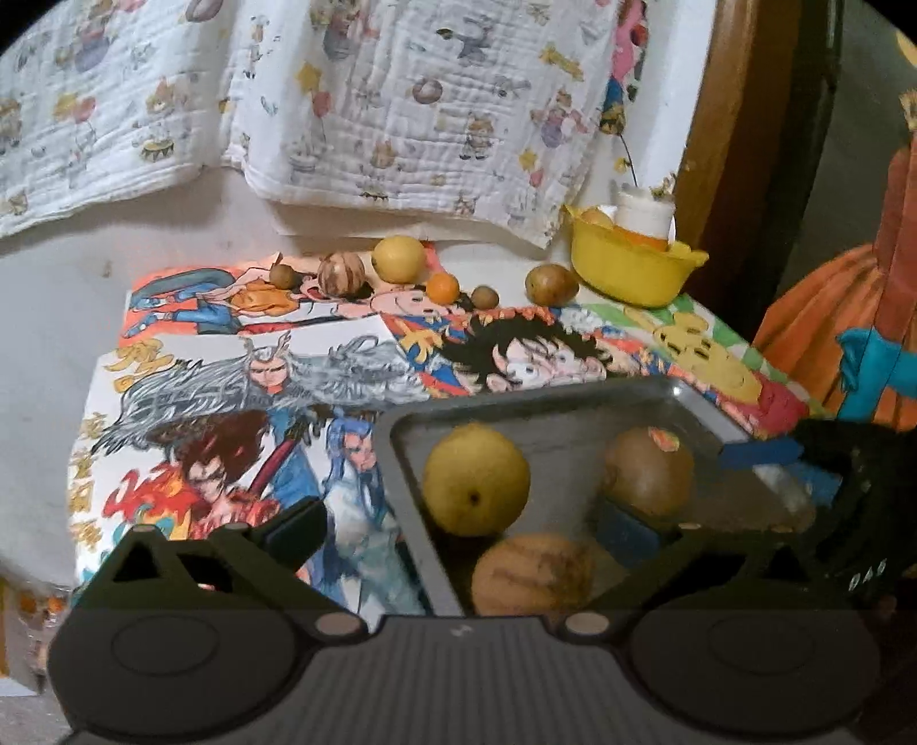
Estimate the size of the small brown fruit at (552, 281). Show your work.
True span ≈ 5.0 cm
Opposite edges: (552, 263), (552, 306)
Span in the image = 306 − 263 = 43 px
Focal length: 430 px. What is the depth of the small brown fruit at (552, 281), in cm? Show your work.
Depth = focal length × true span ÷ span in the image = 430 × 5.0 ÷ 43 = 50.0 cm
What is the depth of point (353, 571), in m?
0.188
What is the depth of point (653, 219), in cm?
49.1
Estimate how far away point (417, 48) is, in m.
0.338
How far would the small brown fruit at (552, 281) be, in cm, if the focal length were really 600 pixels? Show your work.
Depth = focal length × true span ÷ span in the image = 600 × 5.0 ÷ 43 = 69.8 cm
